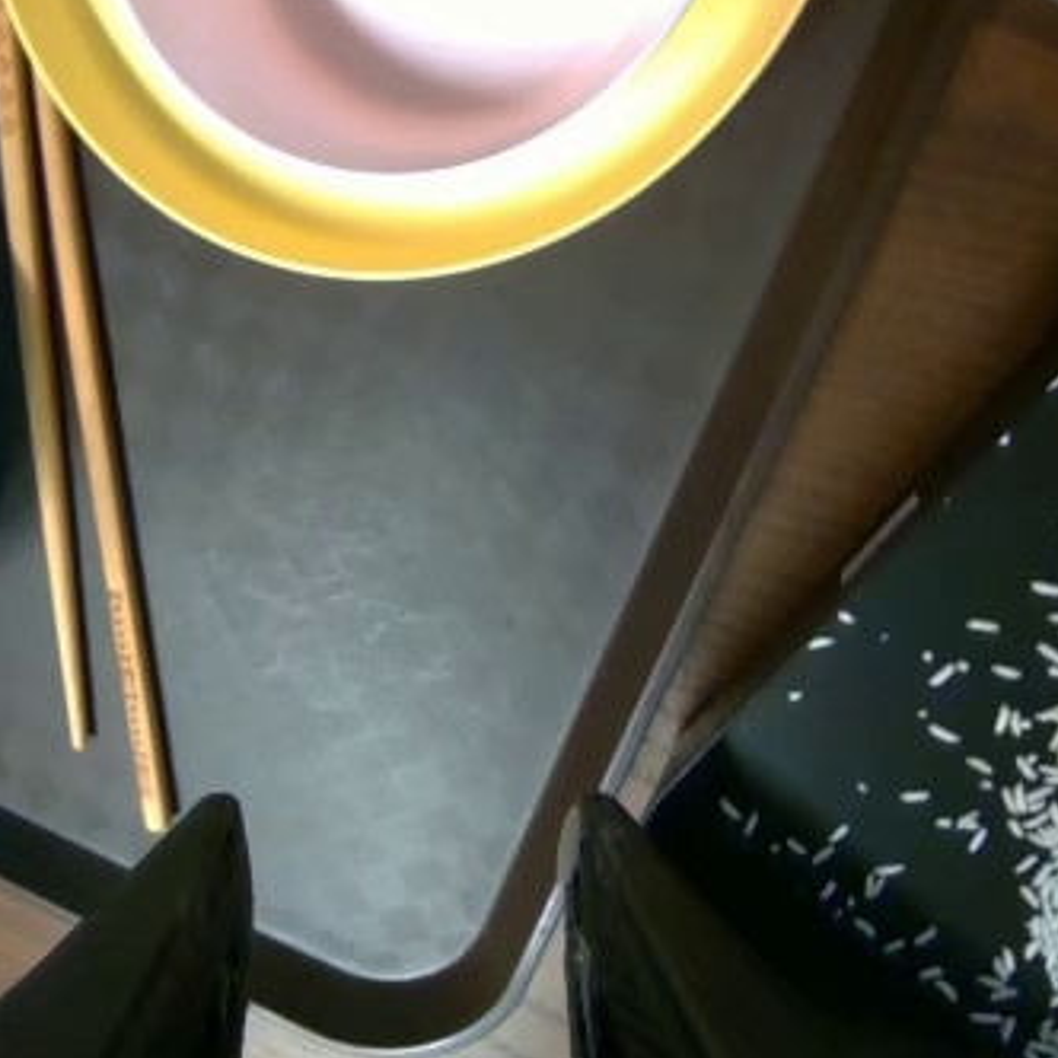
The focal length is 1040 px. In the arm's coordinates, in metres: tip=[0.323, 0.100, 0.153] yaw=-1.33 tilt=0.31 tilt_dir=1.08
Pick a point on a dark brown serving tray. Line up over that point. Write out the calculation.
Dark brown serving tray: pixel (450, 460)
Going straight down, the gripper lands at: (557, 507)
Error right in the picture ≈ -0.026 m
Error up in the picture ≈ 0.011 m
Picture right, in the arm's axes = (cos(yaw), sin(yaw)) = (cos(-1.33), sin(-1.33)) = (0.238, -0.971)
Picture up, in the arm's axes = (-sin(yaw), cos(yaw)) = (0.971, 0.238)
Move = error right × picture right + error up × picture up = -0.026 × (0.238, -0.971) + 0.011 × (0.971, 0.238) = (0.004, 0.028) m
New position = tip + move = (0.323, 0.100) + (0.004, 0.028) = (0.327, 0.128) m
Distance to move = √(0.004² + 0.028²) = 0.028 m
Lined up before moving (within 0.02 m)? 0.028 ≥ 0.02, so no
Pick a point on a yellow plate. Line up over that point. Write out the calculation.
Yellow plate: pixel (323, 221)
Going straight down, the gripper lands at: (557, 507)
Error right in the picture ≈ -0.054 m
Error up in the picture ≈ 0.066 m
Picture right, in the arm's axes = (cos(yaw), sin(yaw)) = (cos(-1.33), sin(-1.33)) = (0.238, -0.971)
Picture up, in the arm's axes = (-sin(yaw), cos(yaw)) = (0.971, 0.238)
Move = error right × picture right + error up × picture up = -0.054 × (0.238, -0.971) + 0.066 × (0.971, 0.238) = (0.051, 0.068) m
New position = tip + move = (0.323, 0.100) + (0.051, 0.068) = (0.374, 0.168) m
Distance to move = √(0.051² + 0.068²) = 0.085 m
Lined up before moving (within 0.02 m)? 0.085 ≥ 0.02, so no
